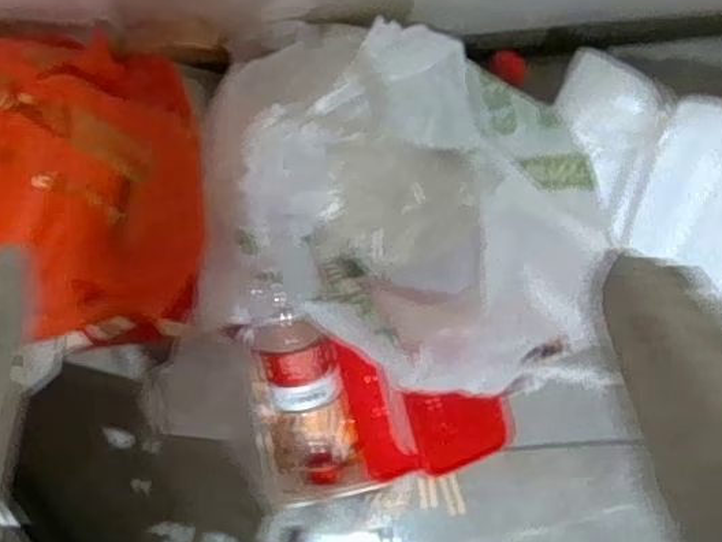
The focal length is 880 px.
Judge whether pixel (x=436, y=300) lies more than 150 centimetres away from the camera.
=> no
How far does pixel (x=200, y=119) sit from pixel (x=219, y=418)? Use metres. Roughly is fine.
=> About 0.32 metres apart.
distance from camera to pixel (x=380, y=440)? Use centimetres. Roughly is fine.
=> Close to 77 centimetres.
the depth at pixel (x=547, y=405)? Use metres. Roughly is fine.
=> It's 0.85 metres away.
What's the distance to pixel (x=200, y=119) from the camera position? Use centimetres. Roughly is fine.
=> Estimated at 62 centimetres.
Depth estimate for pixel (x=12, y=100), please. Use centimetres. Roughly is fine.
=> The camera is 54 centimetres from pixel (x=12, y=100).
